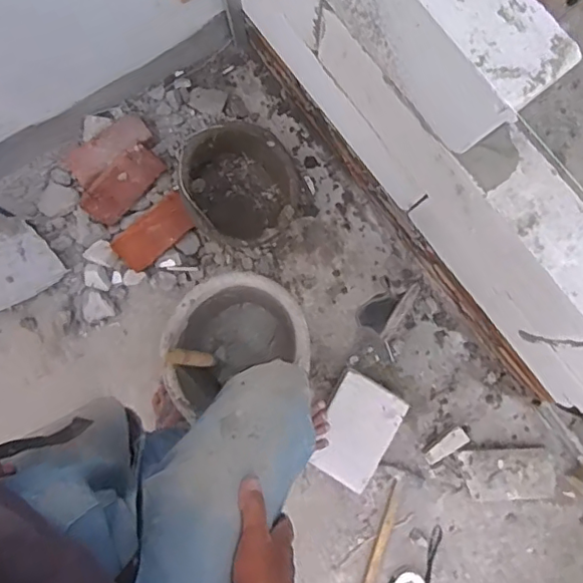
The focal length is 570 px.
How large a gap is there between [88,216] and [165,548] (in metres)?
0.934

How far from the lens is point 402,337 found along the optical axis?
4.329 feet

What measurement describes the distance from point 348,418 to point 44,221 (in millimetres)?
815

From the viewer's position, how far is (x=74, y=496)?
1.868ft

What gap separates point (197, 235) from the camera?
130.8 centimetres

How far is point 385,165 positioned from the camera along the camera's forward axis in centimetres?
113.8

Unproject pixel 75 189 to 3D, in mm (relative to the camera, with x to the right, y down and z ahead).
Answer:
(-504, -244, 1308)

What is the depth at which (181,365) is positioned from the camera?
1.148 metres

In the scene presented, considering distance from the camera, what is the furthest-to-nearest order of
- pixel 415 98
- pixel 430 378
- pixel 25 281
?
pixel 430 378 → pixel 25 281 → pixel 415 98

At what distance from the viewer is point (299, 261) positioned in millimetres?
1336

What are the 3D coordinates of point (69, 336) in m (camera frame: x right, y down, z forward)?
(-0.502, 0.092, 1.328)

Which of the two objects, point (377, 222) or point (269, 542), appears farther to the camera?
point (377, 222)

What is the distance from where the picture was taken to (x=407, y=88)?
0.714 meters

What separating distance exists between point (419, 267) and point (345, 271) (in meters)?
0.171

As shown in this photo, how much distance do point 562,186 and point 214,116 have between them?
83.1 centimetres

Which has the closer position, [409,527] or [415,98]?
[415,98]

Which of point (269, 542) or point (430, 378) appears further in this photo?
point (430, 378)

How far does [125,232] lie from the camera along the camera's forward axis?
1.254 metres

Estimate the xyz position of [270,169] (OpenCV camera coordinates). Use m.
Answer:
(-0.046, -0.270, 1.204)

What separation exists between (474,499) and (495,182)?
2.641 ft

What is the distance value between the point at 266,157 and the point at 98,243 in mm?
426

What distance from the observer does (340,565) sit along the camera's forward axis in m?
1.314

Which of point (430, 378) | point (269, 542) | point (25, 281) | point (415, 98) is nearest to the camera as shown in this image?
point (269, 542)
